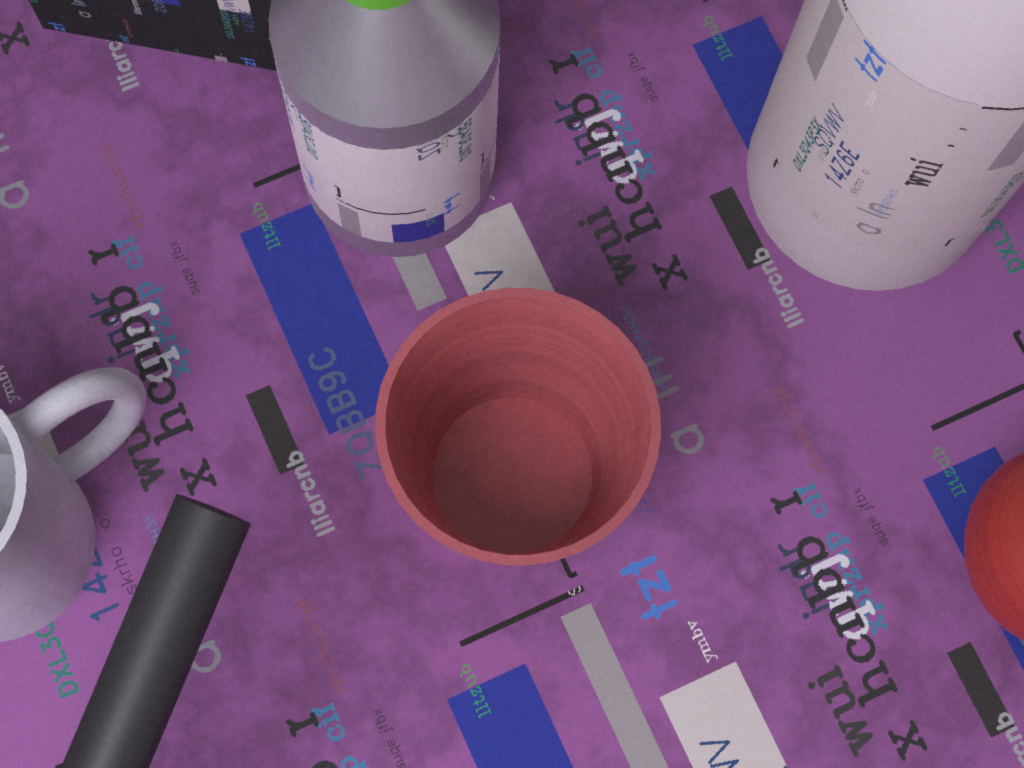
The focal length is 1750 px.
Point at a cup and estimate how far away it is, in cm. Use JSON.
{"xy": [518, 426], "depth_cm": 59.3}
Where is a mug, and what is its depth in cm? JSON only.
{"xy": [53, 497], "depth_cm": 52.5}
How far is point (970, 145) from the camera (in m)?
0.489
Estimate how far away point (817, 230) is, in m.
0.581
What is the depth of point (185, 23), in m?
0.605
